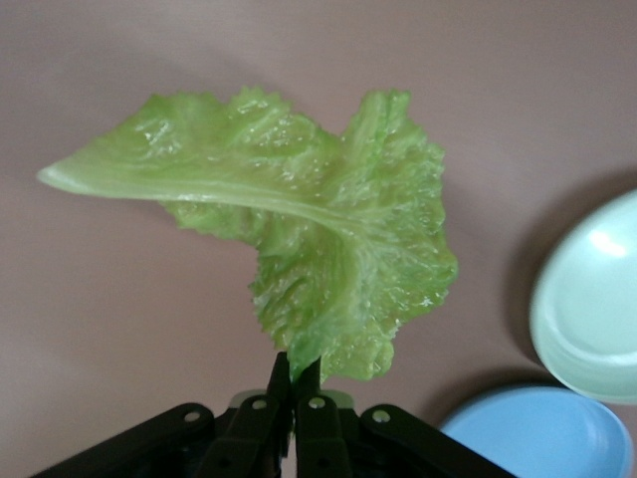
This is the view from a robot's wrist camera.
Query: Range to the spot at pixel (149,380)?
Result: It's 362 millimetres away.
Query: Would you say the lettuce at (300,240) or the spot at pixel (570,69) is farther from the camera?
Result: The spot at pixel (570,69) lies farther out.
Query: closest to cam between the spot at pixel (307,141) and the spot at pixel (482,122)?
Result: the spot at pixel (307,141)
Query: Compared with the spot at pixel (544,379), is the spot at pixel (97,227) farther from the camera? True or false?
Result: False.
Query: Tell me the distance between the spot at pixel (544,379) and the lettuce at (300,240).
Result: Close to 335 millimetres.
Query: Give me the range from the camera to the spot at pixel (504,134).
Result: The depth is 292 millimetres.
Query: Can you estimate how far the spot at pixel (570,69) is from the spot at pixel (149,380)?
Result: My estimate is 437 millimetres.
